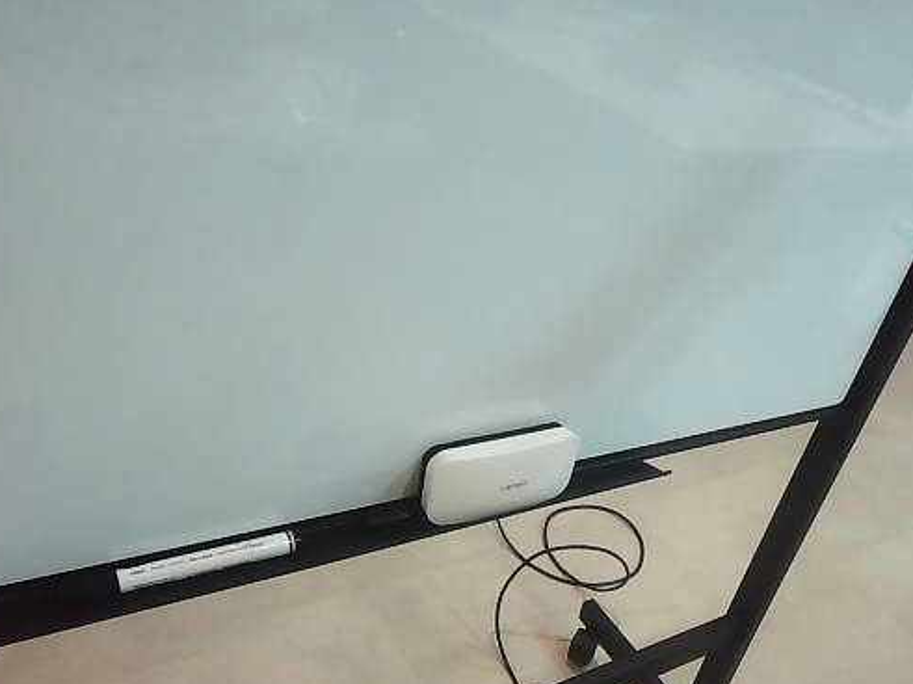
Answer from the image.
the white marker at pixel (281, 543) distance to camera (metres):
0.571
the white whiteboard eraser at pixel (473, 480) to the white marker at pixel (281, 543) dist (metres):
0.140
